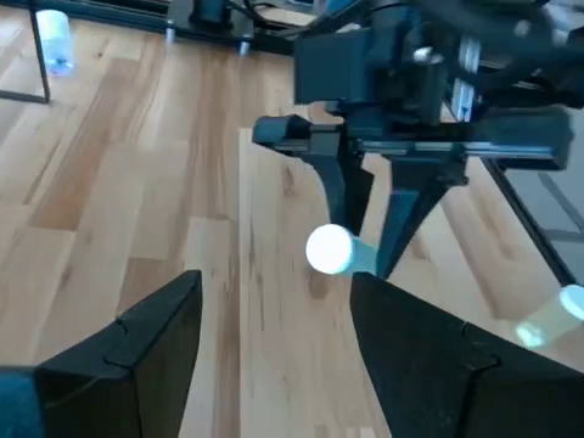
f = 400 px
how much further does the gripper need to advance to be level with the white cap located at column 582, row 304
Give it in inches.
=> 5.7 in
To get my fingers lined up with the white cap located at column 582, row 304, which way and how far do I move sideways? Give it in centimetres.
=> 22.8 cm to the right
